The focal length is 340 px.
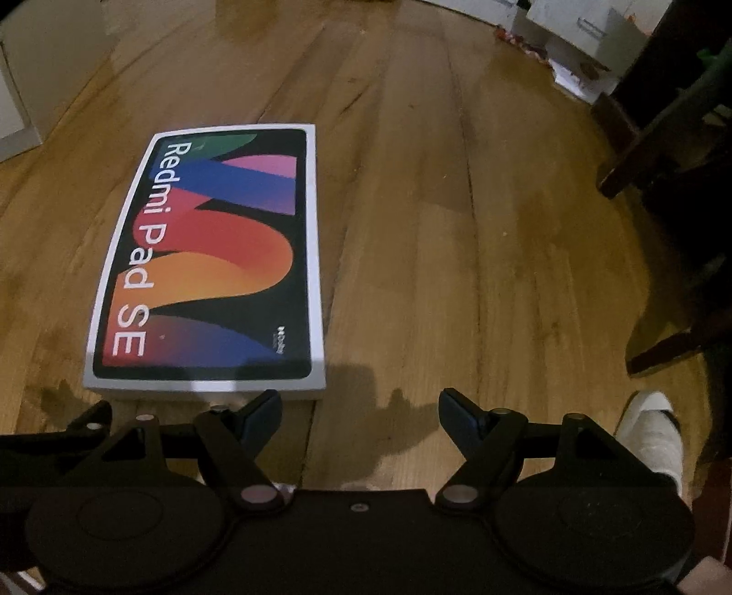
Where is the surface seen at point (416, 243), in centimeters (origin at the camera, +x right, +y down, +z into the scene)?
(5.1, -7.0, 31.0)

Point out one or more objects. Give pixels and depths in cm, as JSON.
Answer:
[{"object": "box", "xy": [209, 260], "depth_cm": 21.8}, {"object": "dark chair leg", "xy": [625, 172], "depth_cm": 39.0}]

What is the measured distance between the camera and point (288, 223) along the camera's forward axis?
0.795ft

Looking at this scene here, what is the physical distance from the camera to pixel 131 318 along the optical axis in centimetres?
19.0

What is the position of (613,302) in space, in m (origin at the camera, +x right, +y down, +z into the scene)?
(0.317, -0.021, 0.345)

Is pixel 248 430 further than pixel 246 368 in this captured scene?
No

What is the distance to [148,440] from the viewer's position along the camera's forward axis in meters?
0.07

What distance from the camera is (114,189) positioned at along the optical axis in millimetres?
268

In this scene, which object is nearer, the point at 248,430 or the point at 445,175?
the point at 248,430

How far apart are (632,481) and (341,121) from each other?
425 mm

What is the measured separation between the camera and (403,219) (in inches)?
12.51

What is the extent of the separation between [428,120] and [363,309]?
308 mm

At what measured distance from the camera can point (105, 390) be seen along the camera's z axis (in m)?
0.17

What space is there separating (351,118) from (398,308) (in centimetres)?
25.9

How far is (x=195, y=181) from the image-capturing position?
241mm

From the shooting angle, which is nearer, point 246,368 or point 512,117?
point 246,368

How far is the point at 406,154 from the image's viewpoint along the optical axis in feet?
1.18

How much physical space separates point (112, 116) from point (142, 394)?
1.316ft
